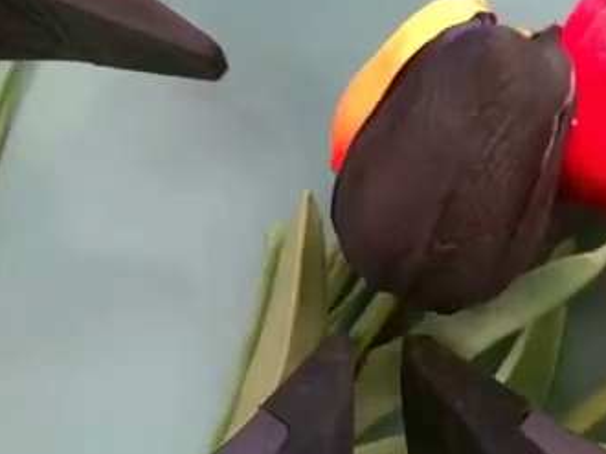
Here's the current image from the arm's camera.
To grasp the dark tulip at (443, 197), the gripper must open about 1.3 inches.
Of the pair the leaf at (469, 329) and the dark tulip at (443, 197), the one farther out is the leaf.
